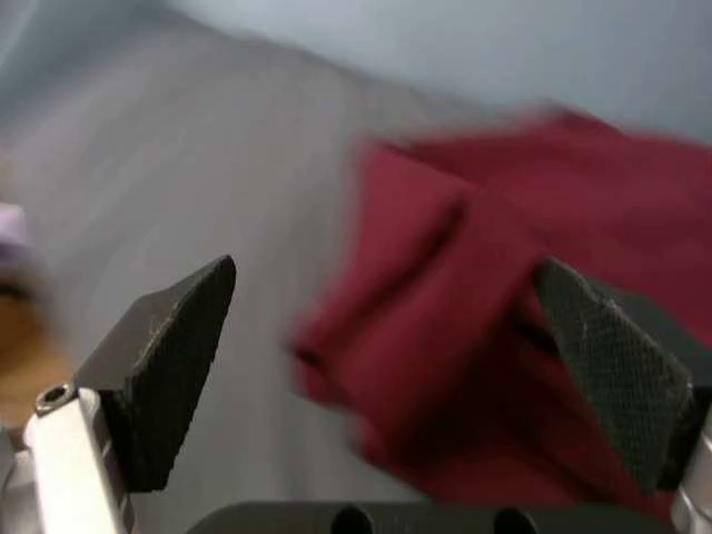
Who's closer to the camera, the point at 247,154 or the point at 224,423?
The point at 224,423.
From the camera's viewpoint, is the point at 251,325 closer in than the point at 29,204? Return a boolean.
True
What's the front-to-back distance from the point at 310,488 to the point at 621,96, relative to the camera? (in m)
0.136 m.
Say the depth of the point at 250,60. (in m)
0.738 m.
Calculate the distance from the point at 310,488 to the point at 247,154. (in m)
0.389 m.
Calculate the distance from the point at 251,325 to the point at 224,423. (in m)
0.076 m.
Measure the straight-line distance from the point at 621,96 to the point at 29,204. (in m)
0.912 m.
